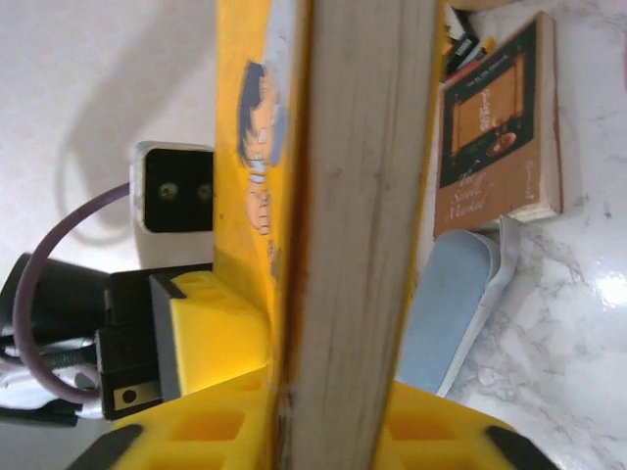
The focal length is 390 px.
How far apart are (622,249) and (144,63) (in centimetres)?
69.5

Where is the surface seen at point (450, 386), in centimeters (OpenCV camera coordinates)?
(13.2, 14.2, 36.8)

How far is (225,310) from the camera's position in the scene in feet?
0.405

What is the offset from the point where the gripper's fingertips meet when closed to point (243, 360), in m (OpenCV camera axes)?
(-0.022, 0.002, 0.027)

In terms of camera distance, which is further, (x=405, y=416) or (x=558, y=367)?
(x=558, y=367)

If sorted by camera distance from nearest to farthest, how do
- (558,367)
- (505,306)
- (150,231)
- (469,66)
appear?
(150,231), (558,367), (505,306), (469,66)

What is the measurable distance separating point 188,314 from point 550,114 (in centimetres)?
36.4

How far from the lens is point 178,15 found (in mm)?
641

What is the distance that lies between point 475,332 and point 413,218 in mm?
347

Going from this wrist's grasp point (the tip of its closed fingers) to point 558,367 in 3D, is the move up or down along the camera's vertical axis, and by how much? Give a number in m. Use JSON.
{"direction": "down", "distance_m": 0.065}

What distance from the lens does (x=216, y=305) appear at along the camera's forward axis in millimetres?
127

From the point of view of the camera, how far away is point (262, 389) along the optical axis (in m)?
0.077

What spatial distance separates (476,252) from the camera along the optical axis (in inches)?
13.94

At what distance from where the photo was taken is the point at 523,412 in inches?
12.29

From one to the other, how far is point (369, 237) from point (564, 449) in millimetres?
328

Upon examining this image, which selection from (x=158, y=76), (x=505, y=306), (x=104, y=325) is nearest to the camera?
(x=104, y=325)

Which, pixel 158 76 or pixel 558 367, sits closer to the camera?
pixel 558 367

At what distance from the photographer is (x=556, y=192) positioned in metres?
0.327

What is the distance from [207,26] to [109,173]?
0.306m

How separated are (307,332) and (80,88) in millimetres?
732

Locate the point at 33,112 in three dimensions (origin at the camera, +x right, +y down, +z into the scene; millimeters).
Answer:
(-446, -201, 609)

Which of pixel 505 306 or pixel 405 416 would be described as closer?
pixel 405 416

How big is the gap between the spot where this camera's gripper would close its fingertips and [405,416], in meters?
0.029

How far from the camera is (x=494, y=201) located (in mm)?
367

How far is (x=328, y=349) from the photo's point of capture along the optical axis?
49mm

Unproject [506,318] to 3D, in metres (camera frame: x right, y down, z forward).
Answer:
(0.176, 0.073, 0.348)

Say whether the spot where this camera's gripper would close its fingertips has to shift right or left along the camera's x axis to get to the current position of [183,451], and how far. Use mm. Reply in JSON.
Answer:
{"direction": "left", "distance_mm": 20}
